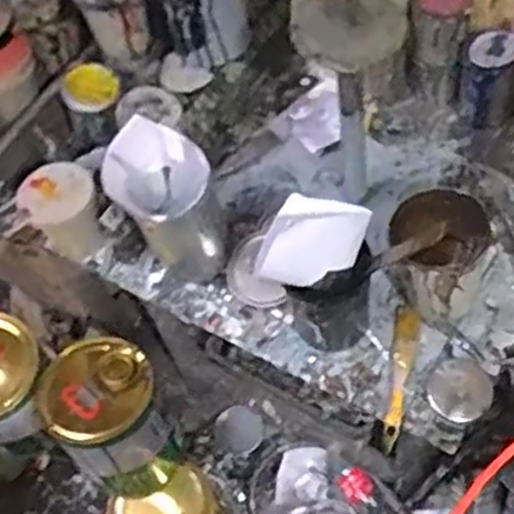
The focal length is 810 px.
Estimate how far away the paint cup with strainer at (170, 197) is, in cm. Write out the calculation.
Edge pixels: (118, 131), (225, 260)
True size parallel to the image plane ≈ 20.3 cm
Size in the image = √((225 - 118)² + (260 - 131)²) = 168 px
Depth = focal length × true size / size in the image = 810 × 20.3 / 168 = 97.9 cm
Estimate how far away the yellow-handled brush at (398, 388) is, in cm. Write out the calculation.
Edge pixels: (410, 306), (389, 454)
True size parallel to the image plane ≈ 17.6 cm
Size in the image = √((410 - 389)² + (454 - 306)²) = 149 px
Depth = focal length × true size / size in the image = 810 × 17.6 / 149 = 95.7 cm
